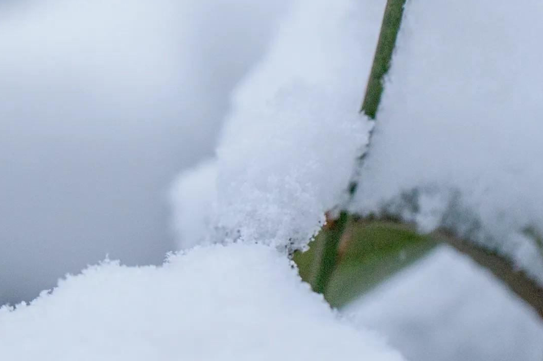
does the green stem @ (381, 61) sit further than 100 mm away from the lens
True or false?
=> true
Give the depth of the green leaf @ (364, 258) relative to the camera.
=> Somewhere near 232 mm.
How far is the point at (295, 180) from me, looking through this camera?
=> The camera is 211 mm from the point at (295, 180).
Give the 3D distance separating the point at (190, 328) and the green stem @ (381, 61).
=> Roughly 52 mm.
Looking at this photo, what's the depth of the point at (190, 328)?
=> I'd estimate 191 mm.
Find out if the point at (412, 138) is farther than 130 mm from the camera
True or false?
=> true
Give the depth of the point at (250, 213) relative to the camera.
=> 211 mm, roughly.
